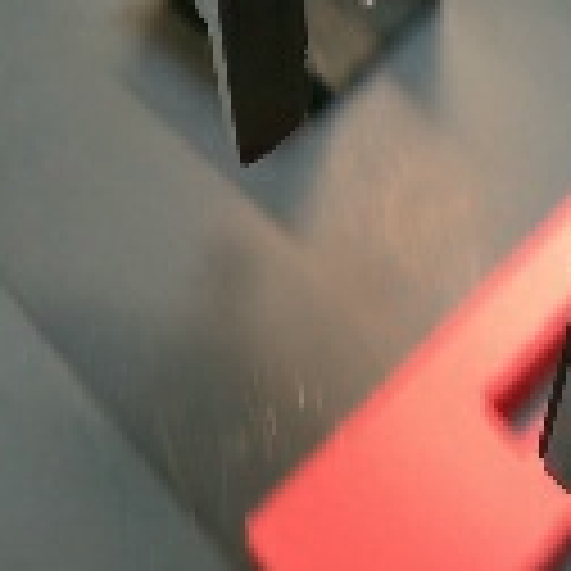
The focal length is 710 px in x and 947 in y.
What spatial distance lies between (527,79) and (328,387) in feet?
0.51

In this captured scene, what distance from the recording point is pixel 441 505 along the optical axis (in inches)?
7.86

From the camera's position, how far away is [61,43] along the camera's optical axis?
37.8 cm

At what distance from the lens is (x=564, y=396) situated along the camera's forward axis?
0.395 ft

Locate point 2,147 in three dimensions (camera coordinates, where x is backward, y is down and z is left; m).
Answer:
(-0.343, -0.045, 0.126)

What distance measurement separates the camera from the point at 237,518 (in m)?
0.23

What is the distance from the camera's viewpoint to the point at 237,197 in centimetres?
30.9

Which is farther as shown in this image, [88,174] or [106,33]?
[106,33]

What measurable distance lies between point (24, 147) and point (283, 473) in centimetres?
18.0

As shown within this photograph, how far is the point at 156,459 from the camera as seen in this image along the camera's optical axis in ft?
0.82

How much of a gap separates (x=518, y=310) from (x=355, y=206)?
88mm

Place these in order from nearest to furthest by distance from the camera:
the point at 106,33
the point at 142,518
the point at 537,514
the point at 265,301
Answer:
the point at 537,514 < the point at 142,518 < the point at 265,301 < the point at 106,33

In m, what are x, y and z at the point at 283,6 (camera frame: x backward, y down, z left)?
(-0.173, -0.048, 0.000)

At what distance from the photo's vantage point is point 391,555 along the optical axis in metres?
0.19

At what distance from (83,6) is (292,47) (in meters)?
0.24

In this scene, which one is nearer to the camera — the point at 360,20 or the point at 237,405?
the point at 237,405

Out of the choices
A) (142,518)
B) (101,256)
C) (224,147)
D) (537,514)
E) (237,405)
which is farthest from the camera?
(224,147)

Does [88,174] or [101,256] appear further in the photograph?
[88,174]

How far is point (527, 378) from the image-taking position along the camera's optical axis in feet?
0.75

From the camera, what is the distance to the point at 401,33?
35.0cm

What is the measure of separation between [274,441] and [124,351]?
0.219 ft

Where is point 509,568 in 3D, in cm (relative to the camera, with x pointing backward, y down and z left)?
(-18.7, 5.9, -6.3)

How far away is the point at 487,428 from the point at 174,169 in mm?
171
